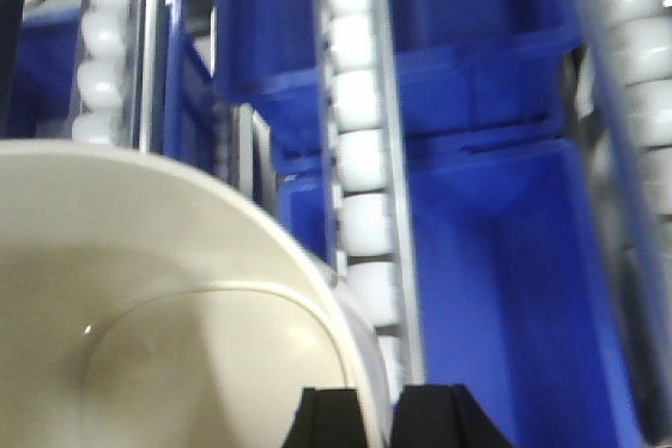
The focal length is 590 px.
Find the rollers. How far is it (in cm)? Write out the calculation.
Position in the image: (361, 157)
Opposite edges: (332, 202), (406, 196)
Size in pixels = √((406 − 332)² + (202 − 196)²) = 74 px
Actual size ≈ 3.7 cm
Depth = focal length × actual size / size in pixels = 590 × 3.7 / 74 = 29.5 cm
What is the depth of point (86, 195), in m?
0.135
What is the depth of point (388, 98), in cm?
30.6
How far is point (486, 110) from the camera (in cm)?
66.6
